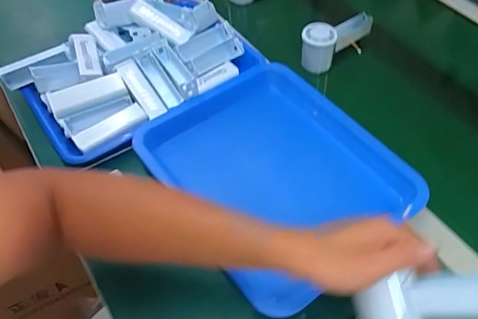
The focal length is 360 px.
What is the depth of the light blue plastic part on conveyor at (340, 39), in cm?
61.2
